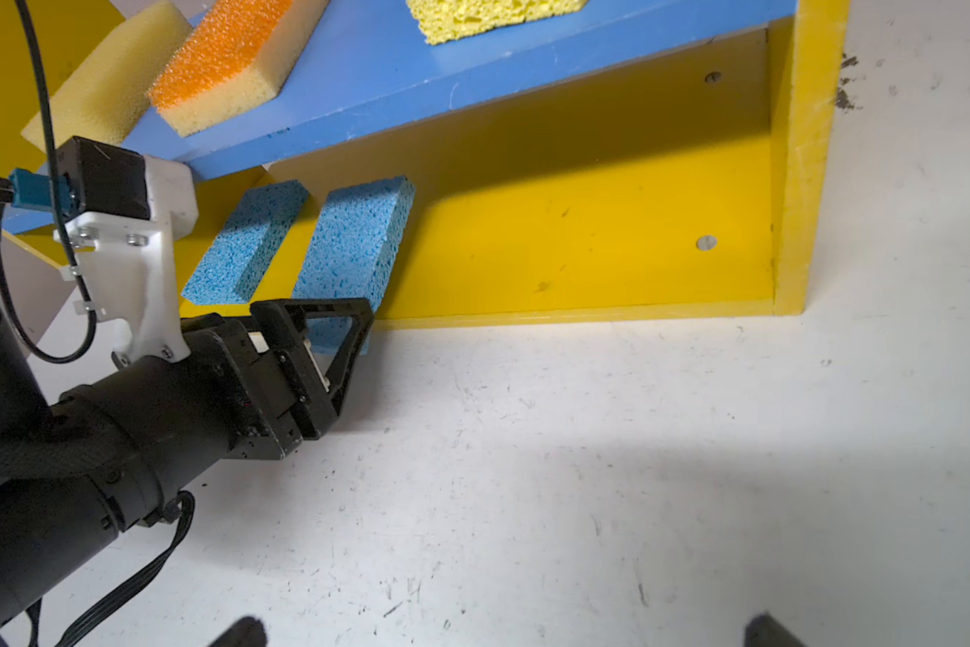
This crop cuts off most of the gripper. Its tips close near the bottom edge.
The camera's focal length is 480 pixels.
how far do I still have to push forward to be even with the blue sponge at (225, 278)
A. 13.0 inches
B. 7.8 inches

A. 13.0 inches

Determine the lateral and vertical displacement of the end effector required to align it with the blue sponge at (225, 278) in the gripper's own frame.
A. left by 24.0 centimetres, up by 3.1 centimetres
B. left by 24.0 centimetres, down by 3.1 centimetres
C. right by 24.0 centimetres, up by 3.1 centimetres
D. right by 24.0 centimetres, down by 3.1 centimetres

B. left by 24.0 centimetres, down by 3.1 centimetres

